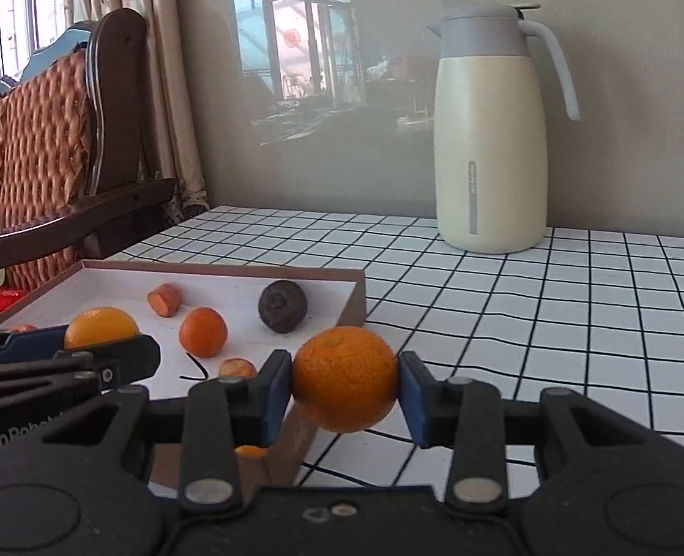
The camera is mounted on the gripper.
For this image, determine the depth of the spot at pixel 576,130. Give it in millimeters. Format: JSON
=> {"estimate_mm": 505}
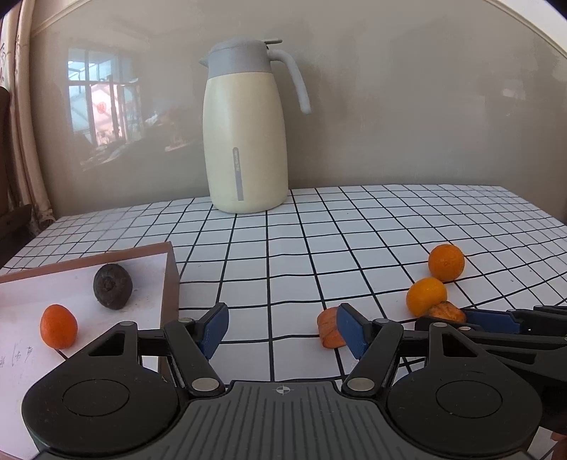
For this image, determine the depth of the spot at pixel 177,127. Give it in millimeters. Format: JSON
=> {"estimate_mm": 460}
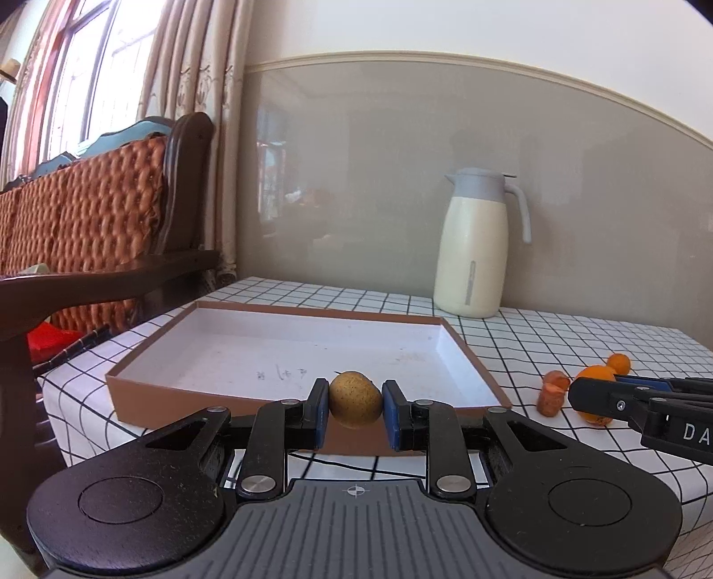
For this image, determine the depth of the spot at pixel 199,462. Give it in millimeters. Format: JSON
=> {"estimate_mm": 64}
